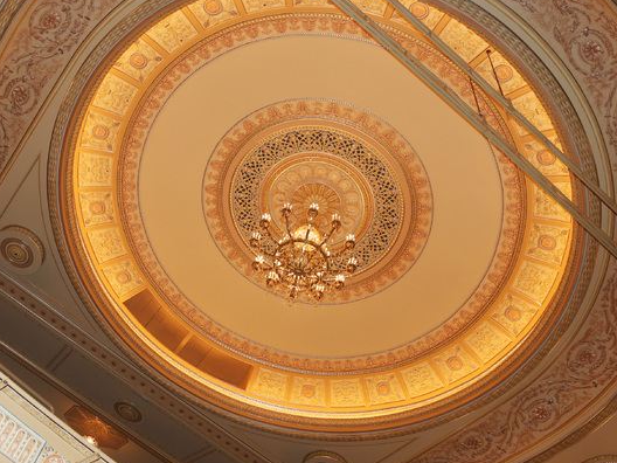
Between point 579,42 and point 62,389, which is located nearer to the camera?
point 579,42

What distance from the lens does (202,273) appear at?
10360 mm

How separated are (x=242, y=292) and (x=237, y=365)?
1333 millimetres

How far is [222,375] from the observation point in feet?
34.5

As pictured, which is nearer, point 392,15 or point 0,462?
point 0,462

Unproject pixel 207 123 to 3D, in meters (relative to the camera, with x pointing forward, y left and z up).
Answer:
(9.31, 1.58, 1.69)

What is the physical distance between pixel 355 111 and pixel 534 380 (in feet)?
15.9

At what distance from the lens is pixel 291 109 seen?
931 cm

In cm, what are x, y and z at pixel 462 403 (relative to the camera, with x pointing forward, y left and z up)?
(960, -242, -272)

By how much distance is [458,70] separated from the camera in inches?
327

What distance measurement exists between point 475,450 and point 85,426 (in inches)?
254

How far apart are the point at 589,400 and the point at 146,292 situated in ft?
23.3

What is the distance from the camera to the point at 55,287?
8.97 metres

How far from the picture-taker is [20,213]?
27.6 feet

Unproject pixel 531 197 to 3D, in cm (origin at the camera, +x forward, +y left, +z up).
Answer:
(911, -330, 51)

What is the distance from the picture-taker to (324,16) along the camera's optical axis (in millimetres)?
8315

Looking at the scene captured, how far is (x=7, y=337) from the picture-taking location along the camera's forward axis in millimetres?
9151

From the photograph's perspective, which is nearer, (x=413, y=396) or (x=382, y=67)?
(x=382, y=67)

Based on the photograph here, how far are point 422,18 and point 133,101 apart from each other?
424cm

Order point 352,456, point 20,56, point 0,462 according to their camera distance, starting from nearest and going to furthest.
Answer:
1. point 0,462
2. point 20,56
3. point 352,456

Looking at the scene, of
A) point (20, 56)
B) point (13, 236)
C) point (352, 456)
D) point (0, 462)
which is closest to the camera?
point (0, 462)

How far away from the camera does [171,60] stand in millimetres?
8552

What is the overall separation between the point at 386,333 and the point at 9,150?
668 centimetres
